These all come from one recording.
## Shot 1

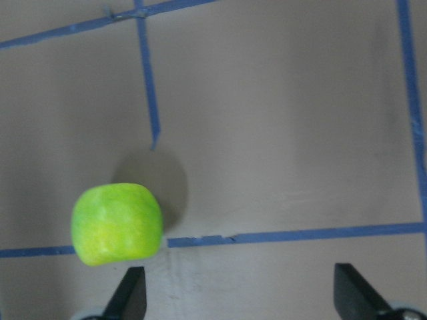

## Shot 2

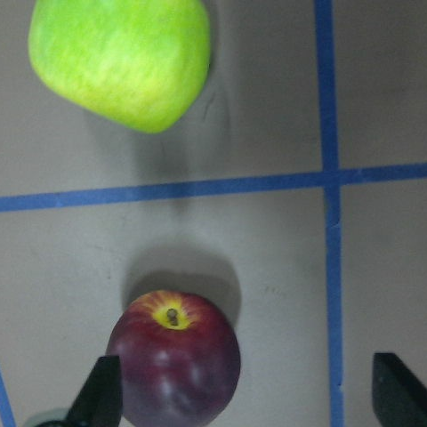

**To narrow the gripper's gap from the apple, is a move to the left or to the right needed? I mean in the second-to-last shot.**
left

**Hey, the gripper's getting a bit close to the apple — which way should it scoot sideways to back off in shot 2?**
right

